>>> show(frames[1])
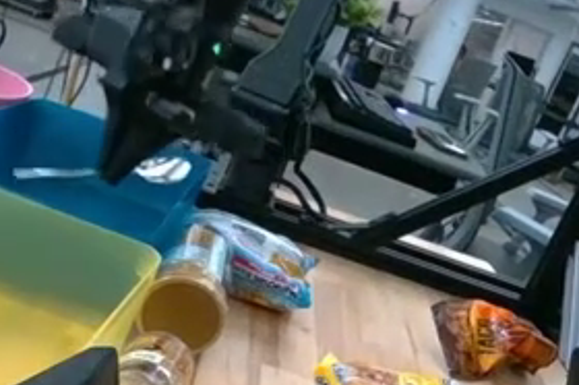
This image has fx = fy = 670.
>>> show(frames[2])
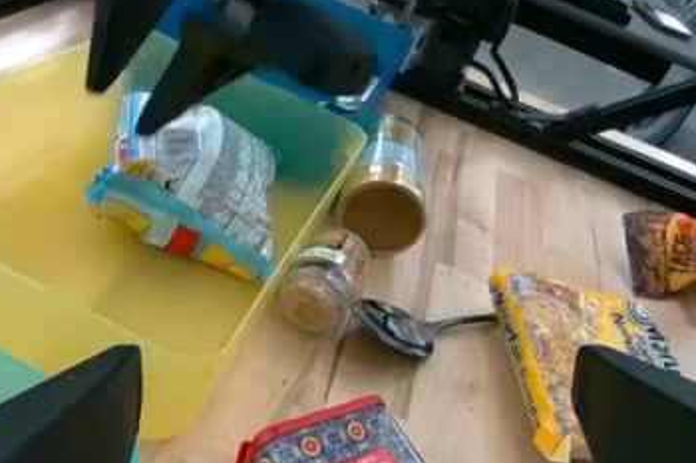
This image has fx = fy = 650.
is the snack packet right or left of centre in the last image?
left
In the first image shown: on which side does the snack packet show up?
right
